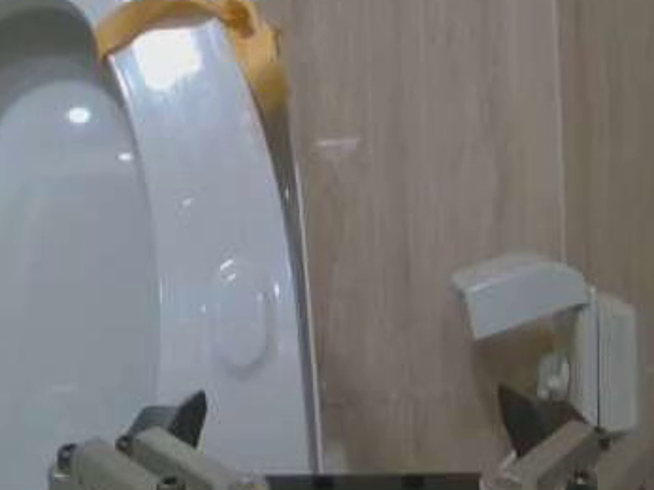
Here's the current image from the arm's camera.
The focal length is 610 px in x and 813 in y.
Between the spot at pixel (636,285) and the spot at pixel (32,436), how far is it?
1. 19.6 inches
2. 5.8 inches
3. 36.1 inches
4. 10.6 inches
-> 1.
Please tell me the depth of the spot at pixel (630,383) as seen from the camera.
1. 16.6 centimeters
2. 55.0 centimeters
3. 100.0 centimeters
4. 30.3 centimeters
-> 2.
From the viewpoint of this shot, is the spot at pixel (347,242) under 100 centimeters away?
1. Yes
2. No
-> 1.
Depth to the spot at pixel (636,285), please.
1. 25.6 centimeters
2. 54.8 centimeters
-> 2.
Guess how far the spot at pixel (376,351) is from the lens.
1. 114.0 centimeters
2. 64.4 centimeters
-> 2.
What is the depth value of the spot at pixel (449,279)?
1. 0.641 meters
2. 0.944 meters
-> 1.
